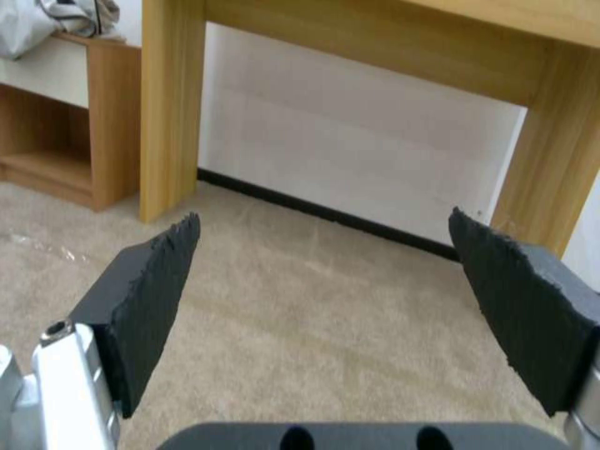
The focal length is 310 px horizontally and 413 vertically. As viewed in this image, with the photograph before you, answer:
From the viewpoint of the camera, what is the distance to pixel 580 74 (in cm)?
99.7

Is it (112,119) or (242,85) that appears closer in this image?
(112,119)

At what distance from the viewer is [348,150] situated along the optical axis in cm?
147.9

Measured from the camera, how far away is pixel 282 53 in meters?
1.42

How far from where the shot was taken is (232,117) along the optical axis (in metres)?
1.52

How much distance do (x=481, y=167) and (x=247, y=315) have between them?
1.19m

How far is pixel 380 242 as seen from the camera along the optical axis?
1462 mm

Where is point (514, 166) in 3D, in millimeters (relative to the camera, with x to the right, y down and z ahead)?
(907, -186, 1279)

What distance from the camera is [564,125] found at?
1.04 meters

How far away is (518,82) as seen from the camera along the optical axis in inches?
48.09

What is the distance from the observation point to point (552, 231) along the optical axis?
1.02 meters

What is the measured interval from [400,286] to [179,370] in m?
0.83

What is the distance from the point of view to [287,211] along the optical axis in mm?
1517

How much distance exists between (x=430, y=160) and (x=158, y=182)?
3.910 feet

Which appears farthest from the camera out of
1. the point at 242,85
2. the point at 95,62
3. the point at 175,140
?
the point at 242,85

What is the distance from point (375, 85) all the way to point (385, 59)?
0.13 metres

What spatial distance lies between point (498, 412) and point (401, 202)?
33.37 inches

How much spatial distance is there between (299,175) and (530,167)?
3.173 feet

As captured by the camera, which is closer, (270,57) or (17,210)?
(17,210)

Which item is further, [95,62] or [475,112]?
[475,112]

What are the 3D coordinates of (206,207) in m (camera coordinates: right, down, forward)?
(-0.415, -0.062, 1.367)

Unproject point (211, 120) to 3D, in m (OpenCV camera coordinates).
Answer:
(-0.444, -0.397, 1.544)

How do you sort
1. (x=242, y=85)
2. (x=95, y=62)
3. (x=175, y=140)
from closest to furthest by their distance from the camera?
(x=95, y=62)
(x=175, y=140)
(x=242, y=85)
